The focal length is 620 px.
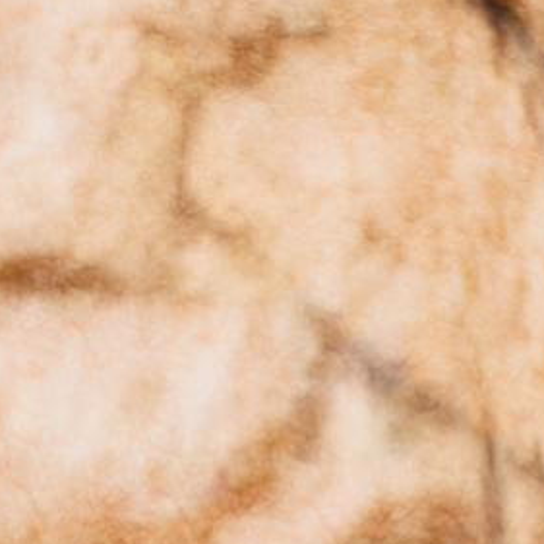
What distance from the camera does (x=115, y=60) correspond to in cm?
205

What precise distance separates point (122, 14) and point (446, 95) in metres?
1.25

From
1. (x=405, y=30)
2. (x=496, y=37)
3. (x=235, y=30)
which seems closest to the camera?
(x=235, y=30)

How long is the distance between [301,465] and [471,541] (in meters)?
0.51

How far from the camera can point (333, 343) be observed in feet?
6.92

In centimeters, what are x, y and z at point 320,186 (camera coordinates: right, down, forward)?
(16, -30, 220)

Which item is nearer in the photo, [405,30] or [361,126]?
[361,126]

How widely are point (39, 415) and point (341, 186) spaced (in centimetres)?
122

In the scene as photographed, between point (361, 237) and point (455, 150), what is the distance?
0.53 metres

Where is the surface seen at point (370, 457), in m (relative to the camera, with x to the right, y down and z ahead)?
(0.26, 0.51, 2.08)

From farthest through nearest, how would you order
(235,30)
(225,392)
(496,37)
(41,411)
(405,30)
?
(496,37), (405,30), (235,30), (225,392), (41,411)

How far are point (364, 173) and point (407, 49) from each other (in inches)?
22.5

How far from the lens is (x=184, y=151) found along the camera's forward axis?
2.07 m

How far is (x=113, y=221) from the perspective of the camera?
1.96 m

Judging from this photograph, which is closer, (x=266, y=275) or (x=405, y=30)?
(x=266, y=275)

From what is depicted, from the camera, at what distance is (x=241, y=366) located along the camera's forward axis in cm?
201

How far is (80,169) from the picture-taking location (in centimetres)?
195

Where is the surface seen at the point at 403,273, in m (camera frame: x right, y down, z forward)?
(0.41, -0.02, 2.23)

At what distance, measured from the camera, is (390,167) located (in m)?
2.30

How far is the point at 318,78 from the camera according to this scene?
229 centimetres

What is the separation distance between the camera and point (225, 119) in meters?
2.14

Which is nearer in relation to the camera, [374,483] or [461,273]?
[374,483]

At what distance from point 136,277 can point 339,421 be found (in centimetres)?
73
